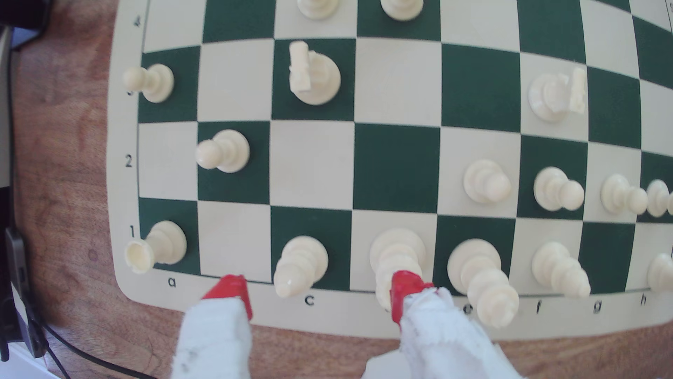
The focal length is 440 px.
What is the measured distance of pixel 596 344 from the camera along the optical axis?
7.32 inches

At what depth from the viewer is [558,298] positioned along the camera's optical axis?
18.4 centimetres

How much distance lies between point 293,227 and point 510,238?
0.096 meters

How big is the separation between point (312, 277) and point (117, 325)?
139 millimetres

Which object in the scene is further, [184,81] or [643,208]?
[184,81]

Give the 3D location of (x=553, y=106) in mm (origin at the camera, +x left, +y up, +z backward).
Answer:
(-82, 38, -157)

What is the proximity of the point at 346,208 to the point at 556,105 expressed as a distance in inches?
3.93

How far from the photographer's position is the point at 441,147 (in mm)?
179

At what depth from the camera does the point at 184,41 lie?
0.180m

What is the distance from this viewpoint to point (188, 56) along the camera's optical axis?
0.594ft

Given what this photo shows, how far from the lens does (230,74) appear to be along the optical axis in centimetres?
18.1

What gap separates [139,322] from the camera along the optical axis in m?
0.207

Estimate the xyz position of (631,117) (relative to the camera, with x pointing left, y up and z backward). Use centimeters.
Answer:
(-13.8, 4.0, -16.8)

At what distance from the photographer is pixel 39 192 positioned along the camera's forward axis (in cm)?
20.3

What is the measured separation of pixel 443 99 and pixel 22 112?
0.262 meters

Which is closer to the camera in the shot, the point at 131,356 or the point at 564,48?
the point at 564,48

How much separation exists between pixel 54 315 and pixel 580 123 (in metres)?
0.336

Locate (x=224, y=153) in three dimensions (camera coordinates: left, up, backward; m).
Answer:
(0.052, 0.018, -0.168)

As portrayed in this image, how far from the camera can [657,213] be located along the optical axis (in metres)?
0.168

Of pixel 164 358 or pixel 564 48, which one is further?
pixel 164 358

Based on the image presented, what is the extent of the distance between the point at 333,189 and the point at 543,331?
12.4 cm
